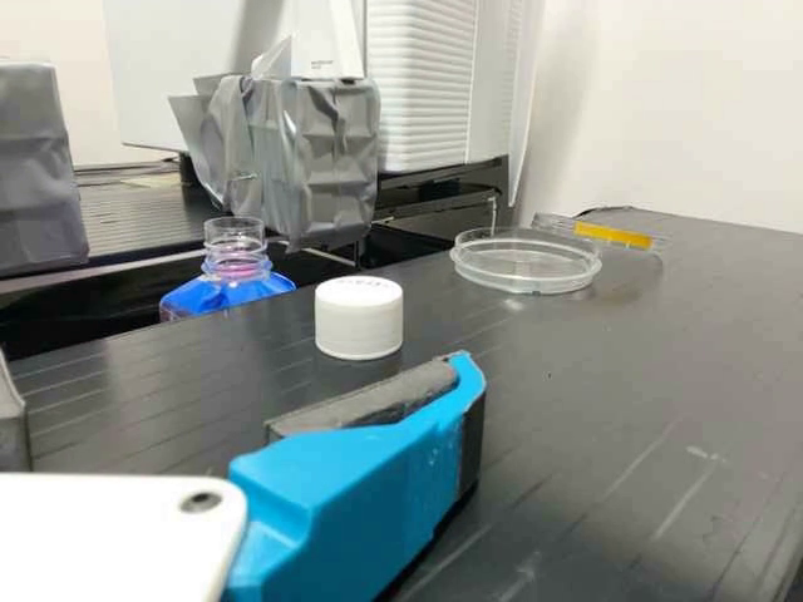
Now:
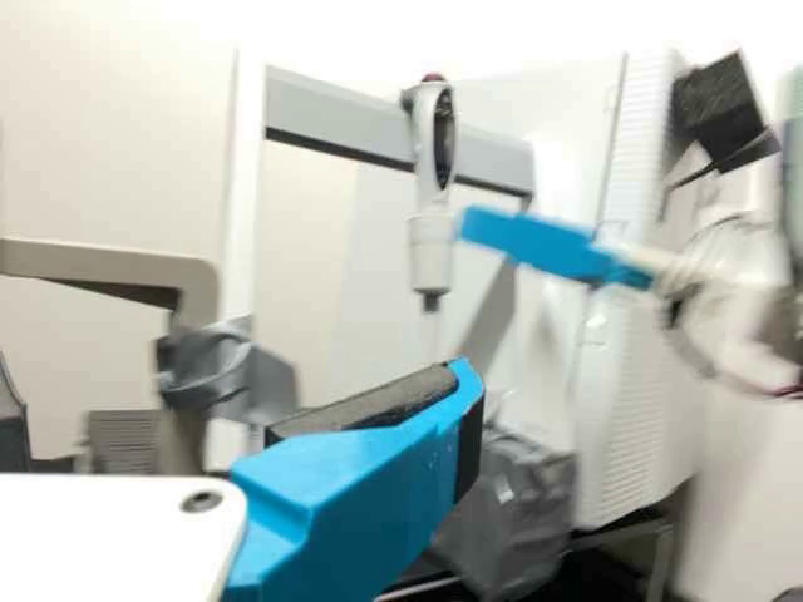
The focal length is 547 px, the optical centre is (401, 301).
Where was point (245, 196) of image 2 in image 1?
out of view
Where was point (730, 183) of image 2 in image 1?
out of view
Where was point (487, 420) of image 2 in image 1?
[277, 70]
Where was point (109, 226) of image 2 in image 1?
out of view
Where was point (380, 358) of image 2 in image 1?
[165, 49]
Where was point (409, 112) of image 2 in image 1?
out of view
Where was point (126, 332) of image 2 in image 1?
out of view
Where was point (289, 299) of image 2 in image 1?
[59, 23]
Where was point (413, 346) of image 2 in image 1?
[196, 22]
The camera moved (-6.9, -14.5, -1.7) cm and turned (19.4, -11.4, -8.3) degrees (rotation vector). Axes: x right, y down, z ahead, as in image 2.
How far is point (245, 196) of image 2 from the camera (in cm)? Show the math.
In image 1: out of view, so can't triangulate
Depth ≈ 36.7 cm
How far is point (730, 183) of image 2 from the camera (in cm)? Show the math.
In image 1: out of view, so can't triangulate
Depth ≈ 65.9 cm
